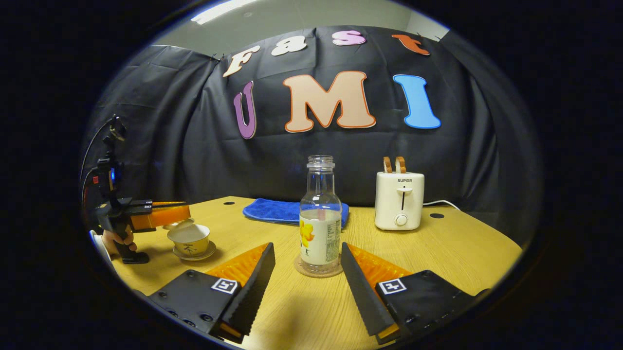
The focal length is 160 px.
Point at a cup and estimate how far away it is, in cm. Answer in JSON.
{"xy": [189, 237], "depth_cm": 18.0}
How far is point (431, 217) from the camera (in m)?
0.39
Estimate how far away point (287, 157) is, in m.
0.66
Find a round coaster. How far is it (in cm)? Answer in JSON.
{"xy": [336, 272], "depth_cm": 19.5}
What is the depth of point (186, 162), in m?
0.71
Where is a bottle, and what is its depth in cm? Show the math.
Position in the image: (321, 204)
Endpoints: (300, 214), (340, 215)
Apparent size = sqrt((340 - 300)**2 + (215 - 214)**2) = 40 px
Physical size ~ 5.1 cm
Distance from the camera = focal length * physical size / apparent size = 160 * 5.1 / 40 = 20.4 cm
